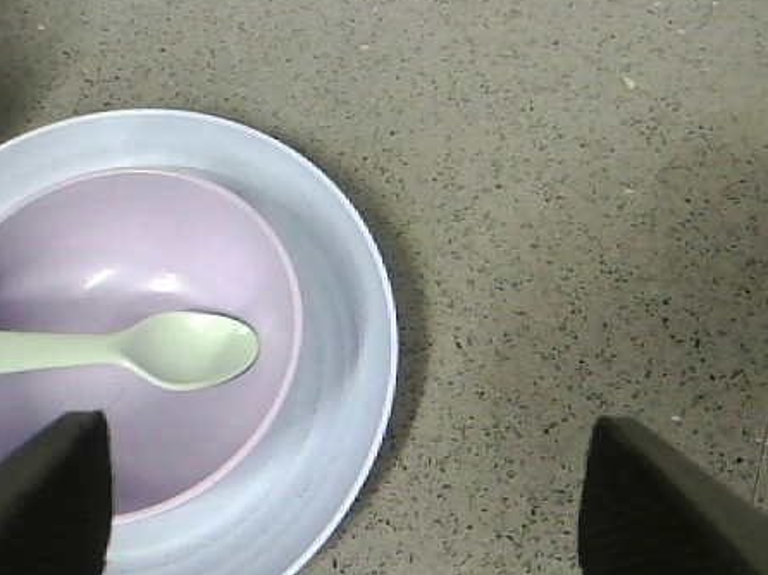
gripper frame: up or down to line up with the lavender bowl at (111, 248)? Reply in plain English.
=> The gripper should go down.
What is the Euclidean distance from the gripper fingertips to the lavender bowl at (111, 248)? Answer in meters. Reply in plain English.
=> Distance from the fingertips to the lavender bowl at (111, 248): 0.261 m.
